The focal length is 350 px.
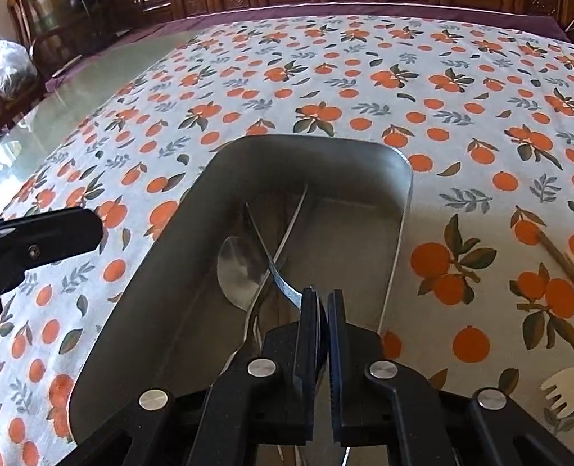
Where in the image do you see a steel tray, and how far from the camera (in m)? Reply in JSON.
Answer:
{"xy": [166, 263], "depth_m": 0.184}

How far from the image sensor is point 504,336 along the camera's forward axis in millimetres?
155

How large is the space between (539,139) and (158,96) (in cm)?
46.7

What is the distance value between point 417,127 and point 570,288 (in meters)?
0.189

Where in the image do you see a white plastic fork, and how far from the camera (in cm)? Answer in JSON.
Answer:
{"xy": [565, 390], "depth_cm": 12.3}

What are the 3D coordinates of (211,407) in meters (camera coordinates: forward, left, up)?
(0.066, 0.017, -0.037)

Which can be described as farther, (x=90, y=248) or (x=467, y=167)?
(x=467, y=167)

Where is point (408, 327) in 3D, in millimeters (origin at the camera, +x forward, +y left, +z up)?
(173, -64, -52)

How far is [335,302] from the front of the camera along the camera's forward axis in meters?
0.111

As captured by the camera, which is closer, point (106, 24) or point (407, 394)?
point (407, 394)

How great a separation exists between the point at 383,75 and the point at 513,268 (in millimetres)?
272

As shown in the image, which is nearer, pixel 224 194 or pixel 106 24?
pixel 224 194

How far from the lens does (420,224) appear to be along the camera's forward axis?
0.215 m

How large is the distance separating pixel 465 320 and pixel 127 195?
0.292 m

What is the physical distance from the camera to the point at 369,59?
39.1 centimetres

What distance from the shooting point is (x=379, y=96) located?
325mm

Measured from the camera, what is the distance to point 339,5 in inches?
37.93

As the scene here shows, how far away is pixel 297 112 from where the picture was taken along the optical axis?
33.0cm

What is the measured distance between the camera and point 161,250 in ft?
0.585

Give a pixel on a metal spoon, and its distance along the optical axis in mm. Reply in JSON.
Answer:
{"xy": [236, 272], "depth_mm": 216}
